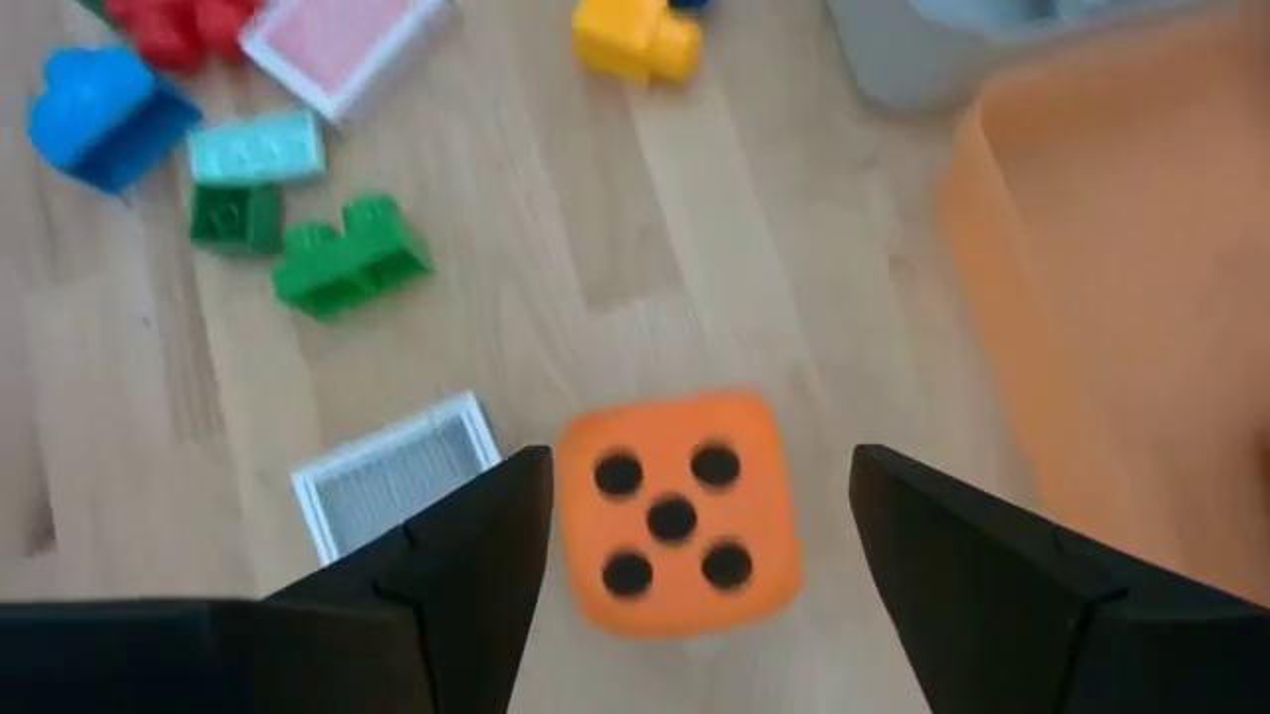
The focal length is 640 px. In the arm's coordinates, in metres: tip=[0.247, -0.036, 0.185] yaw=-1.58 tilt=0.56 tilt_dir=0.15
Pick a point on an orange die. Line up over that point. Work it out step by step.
Orange die: at (671, 484)
Where the gripper would land: (700, 476)
Gap right in the picture ≈ -0.010 m
Gap up in the picture ≈ -0.003 m
Picture right, in the arm's axes = (cos(yaw), sin(yaw)) = (cos(-1.58), sin(-1.58)) = (-0.009, -1.000)
Picture up, in the arm's axes = (-sin(yaw), cos(yaw)) = (1.000, -0.009)
Move = gap right · picture right + gap up · picture up = -0.010 · (-0.009, -1.000) + (-0.003) · (1.000, -0.009) = (-0.003, 0.010) m
Target = tip + move = (0.247, -0.036) + (-0.003, 0.010) = (0.244, -0.026) m
Distance to move = √((-0.003)² + 0.010²) = 0.010 m
Lined up before moving (within 0.02 m)? 0.010 < 0.02, so yes
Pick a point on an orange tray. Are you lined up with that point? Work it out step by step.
Orange tray: at (1104, 191)
Where the gripper would land: (700, 476)
Gap right in the picture ≈ 0.189 m
Gap up in the picture ≈ 0.131 m
Picture right, in the arm's axes = (cos(yaw), sin(yaw)) = (cos(-1.58), sin(-1.58)) = (-0.009, -1.000)
Picture up, in the arm's axes = (-sin(yaw), cos(yaw)) = (1.000, -0.009)
Move = gap right · picture right + gap up · picture up = 0.189 · (-0.009, -1.000) + 0.131 · (1.000, -0.009) = (0.129, -0.190) m
Target = tip + move = (0.247, -0.036) + (0.129, -0.190) = (0.376, -0.226) m
Distance to move = √(0.129² + (-0.190)²) = 0.230 m
Lined up (within 0.02 m)? 0.230 ≥ 0.02, so no
